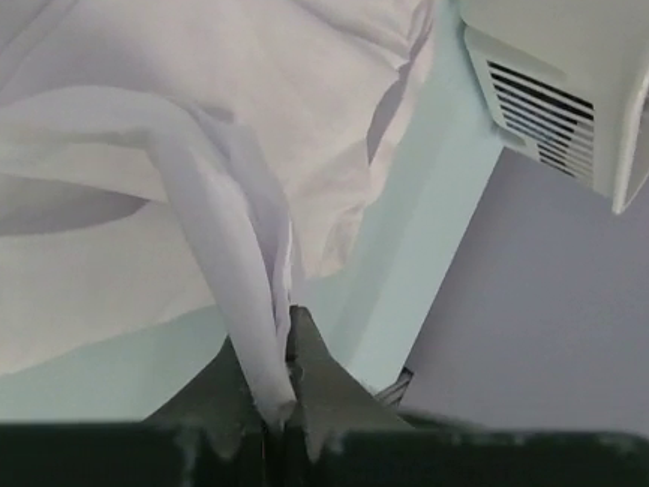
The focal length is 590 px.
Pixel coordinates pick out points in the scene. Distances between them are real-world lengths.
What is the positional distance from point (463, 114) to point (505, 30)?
146mm

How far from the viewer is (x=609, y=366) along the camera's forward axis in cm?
77.1

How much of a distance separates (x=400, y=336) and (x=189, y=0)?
24.01 inches

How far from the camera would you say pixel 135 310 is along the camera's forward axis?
0.311m

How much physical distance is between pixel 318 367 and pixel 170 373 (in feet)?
0.996

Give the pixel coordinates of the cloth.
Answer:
(233, 227)

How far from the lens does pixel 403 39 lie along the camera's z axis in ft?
1.290

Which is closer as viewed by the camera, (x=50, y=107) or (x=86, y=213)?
(x=50, y=107)

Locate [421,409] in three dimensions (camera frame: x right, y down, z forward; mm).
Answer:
(149, 255, 920)

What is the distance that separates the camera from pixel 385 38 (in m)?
0.377

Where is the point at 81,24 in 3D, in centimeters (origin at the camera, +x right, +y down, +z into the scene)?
(-9.0, -8.2, 21.0)

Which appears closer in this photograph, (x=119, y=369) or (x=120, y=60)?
(x=120, y=60)

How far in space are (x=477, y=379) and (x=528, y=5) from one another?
0.576 m

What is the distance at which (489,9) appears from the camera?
453mm

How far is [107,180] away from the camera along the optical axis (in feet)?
0.807

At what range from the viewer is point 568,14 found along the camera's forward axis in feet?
1.347

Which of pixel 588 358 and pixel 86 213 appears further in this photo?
pixel 588 358

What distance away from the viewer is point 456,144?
2.016 ft
